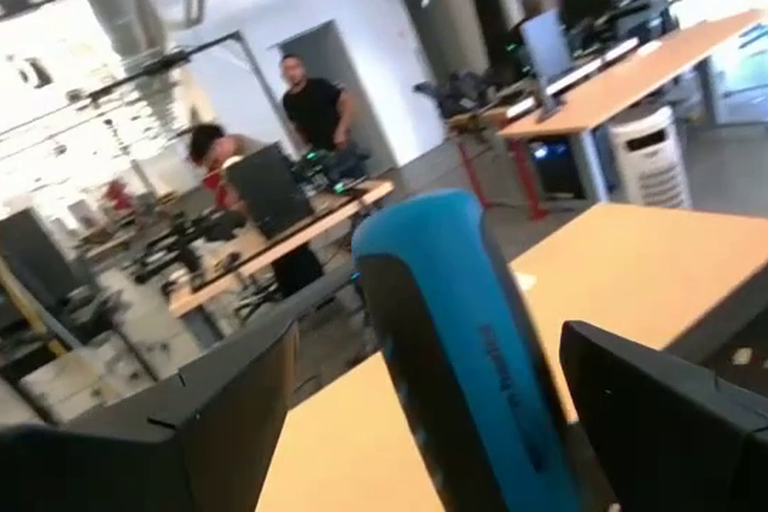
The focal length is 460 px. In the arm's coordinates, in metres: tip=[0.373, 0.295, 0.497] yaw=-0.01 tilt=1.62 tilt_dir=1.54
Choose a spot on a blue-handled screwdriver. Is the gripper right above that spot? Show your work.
Blue-handled screwdriver: pixel (464, 342)
Going straight down, the gripper lands: below the picture
Gap right in the picture ≈ 0.007 m
Gap up in the picture ≈ -0.023 m, ignoring height (the point only appears above the landing spot because of the viewpoint)
Picture right, in the arm's axes = (cos(yaw), sin(yaw)) = (cos(-0.01), sin(-0.01)) = (1.000, -0.010)
Picture up, in the arm's axes = (-sin(yaw), cos(yaw)) = (0.010, 1.000)
Move = gap right × picture right + gap up × picture up = 0.007 × (1.000, -0.010) + (-0.023) × (0.010, 1.000) = (0.007, -0.023) m
New position = tip + move = (0.373, 0.295) + (0.007, -0.023) = (0.380, 0.272) m
Length of the move = √(0.007² + (-0.023)²) = 0.024 m
Lined up (within 0.02 m)? 0.024 ≥ 0.02, so no
